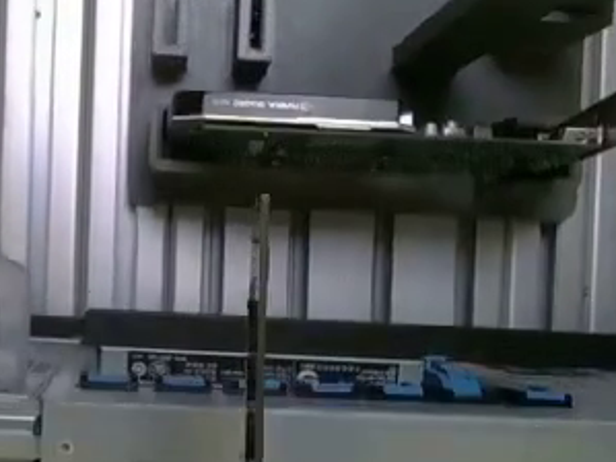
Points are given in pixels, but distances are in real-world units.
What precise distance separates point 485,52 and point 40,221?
7.88 inches

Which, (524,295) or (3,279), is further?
(524,295)

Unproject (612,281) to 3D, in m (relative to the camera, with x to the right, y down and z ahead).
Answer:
(0.144, 0.025, 0.410)

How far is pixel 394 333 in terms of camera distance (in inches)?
14.49

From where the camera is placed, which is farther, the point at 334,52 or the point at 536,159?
the point at 334,52

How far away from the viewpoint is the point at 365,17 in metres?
0.38

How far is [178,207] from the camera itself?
37.0 centimetres

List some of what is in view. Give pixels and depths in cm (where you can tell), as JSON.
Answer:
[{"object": "wider green expansion card", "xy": [396, 128], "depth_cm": 30.5}, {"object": "ram", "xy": [258, 333]}]

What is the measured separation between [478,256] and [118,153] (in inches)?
6.89

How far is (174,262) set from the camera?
1.207 ft

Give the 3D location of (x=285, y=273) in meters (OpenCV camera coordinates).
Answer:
(-0.011, 0.020, 0.378)

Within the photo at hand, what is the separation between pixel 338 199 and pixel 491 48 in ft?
0.30

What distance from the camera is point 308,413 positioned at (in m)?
0.20

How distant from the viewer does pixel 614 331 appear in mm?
408

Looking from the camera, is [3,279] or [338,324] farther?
[338,324]

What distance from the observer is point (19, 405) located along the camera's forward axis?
0.623 ft

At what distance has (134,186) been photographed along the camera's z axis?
1.200ft
